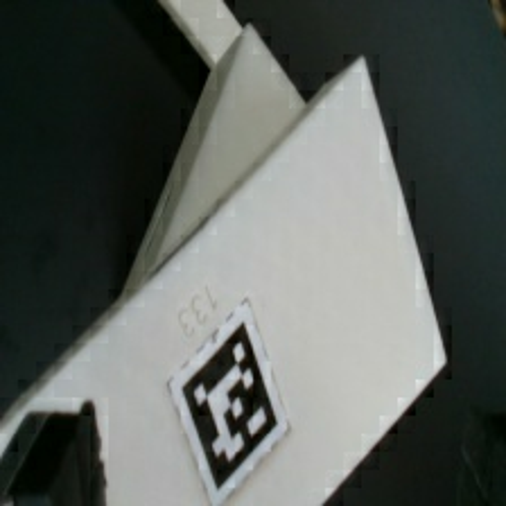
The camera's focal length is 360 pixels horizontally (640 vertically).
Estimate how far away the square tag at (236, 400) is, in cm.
9.5
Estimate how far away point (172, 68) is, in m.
0.246
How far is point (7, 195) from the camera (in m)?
0.232
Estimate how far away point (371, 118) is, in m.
0.099
